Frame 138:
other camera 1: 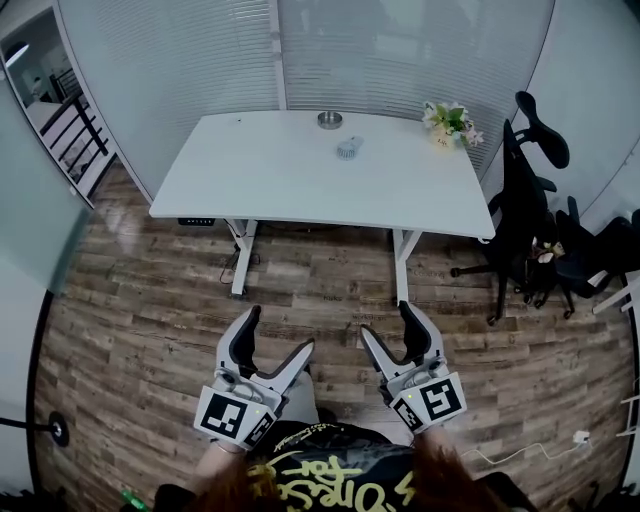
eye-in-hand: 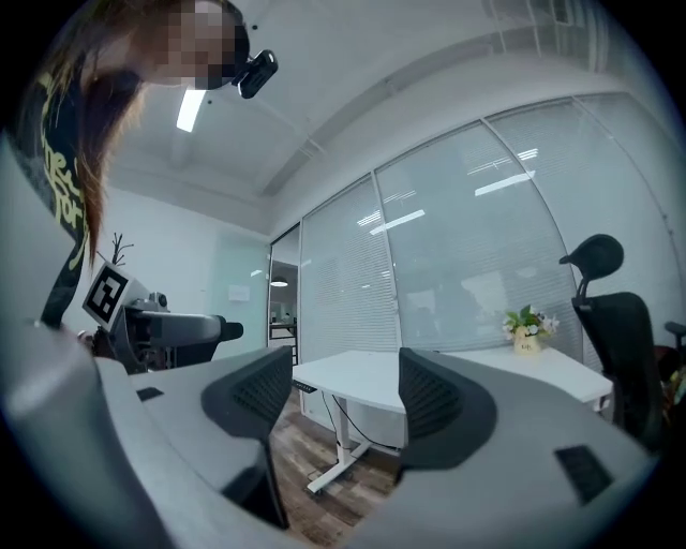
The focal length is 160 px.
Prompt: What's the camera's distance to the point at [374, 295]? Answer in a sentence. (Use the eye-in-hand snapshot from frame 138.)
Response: The camera's distance to the point at [374, 295] comes out to 1.2 m.

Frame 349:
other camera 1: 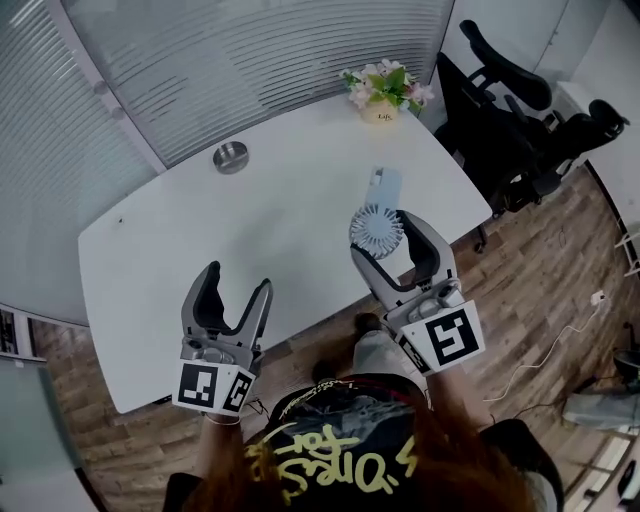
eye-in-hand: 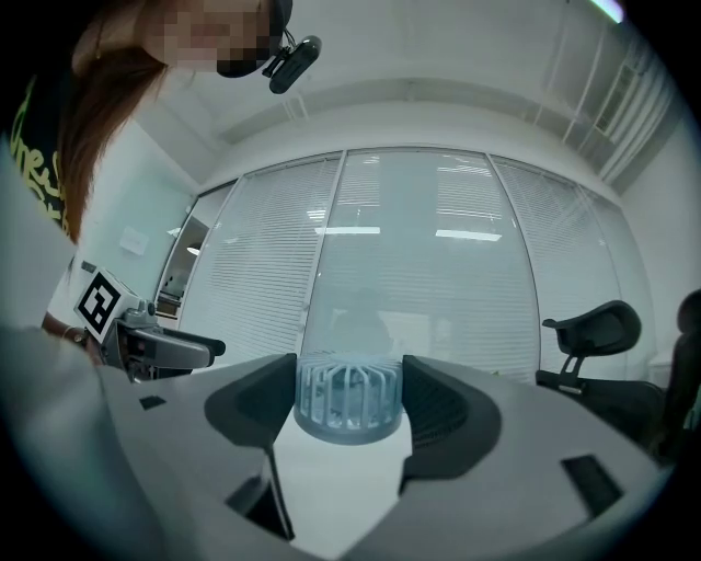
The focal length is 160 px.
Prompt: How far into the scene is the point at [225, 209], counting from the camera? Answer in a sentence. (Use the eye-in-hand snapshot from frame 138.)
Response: In camera coordinates, the point at [225, 209] has a depth of 2.1 m.

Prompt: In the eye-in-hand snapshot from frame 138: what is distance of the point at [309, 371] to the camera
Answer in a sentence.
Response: The point at [309, 371] lies at roughly 0.7 m from the camera.

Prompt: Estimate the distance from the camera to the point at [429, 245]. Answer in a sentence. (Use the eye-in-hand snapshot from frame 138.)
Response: Seen from the camera, the point at [429, 245] lies at a depth of 1.0 m.

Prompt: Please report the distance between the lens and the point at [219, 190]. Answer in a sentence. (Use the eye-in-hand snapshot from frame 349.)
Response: From where the picture was taken, the point at [219, 190] is about 1.4 m away.

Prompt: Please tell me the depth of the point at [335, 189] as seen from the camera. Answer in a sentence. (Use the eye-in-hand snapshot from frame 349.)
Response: From the lens, the point at [335, 189] is about 0.9 m away.

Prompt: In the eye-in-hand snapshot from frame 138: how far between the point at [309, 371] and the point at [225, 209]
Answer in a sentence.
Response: The point at [309, 371] and the point at [225, 209] are 2.6 m apart.

